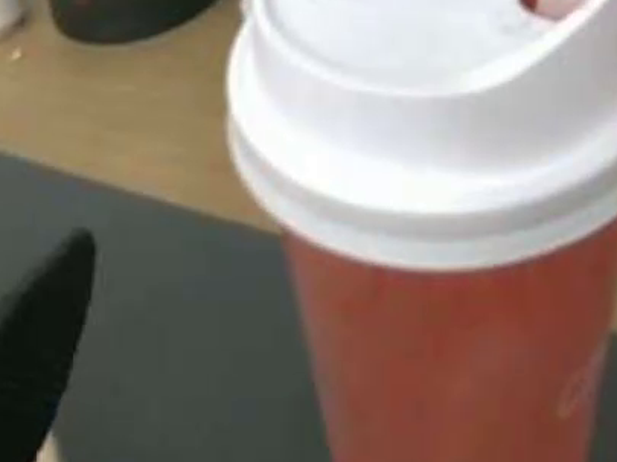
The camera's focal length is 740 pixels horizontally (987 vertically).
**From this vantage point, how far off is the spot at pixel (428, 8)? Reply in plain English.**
About 13.7 cm.

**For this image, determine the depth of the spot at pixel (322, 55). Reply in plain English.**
Its depth is about 13.4 cm.

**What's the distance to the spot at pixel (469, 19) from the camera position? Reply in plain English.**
Somewhere near 13.2 cm.

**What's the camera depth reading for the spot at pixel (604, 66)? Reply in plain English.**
11.8 cm from the camera.

